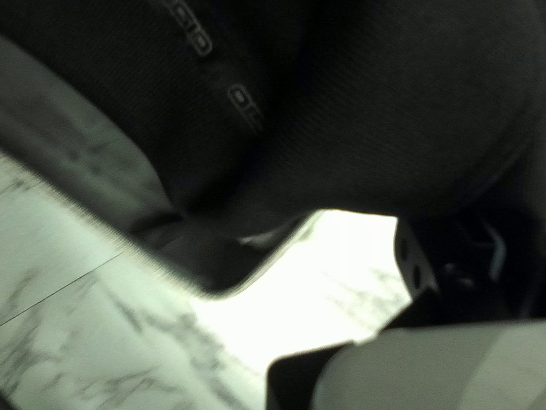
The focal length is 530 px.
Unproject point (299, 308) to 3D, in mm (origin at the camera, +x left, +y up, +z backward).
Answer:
(-24, -94, -487)

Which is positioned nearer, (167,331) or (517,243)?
(517,243)

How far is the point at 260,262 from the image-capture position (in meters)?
0.35

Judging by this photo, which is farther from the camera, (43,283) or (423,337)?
(43,283)

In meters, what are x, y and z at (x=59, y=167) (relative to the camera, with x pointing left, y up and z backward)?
(0.166, 0.029, -0.406)

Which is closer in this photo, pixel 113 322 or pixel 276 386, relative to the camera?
pixel 276 386

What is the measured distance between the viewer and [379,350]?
75 millimetres

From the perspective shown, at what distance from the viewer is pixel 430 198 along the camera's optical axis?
110 mm

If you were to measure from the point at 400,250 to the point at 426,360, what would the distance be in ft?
0.25

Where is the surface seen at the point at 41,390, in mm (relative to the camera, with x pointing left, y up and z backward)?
(228, -182, -508)

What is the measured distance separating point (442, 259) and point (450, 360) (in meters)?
0.05

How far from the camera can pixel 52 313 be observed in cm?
48.1

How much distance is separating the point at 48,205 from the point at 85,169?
61 mm

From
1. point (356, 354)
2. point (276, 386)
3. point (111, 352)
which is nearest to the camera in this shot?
point (356, 354)

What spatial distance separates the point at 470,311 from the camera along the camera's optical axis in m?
0.10

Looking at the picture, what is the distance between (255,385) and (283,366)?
1.438 feet

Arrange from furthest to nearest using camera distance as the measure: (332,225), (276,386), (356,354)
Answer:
1. (332,225)
2. (276,386)
3. (356,354)

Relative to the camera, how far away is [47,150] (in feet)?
1.31

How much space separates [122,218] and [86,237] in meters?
0.06

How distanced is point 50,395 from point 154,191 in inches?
9.68

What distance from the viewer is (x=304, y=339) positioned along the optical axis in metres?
0.50

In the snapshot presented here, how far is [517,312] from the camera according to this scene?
12.2cm

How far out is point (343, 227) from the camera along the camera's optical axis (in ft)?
1.52
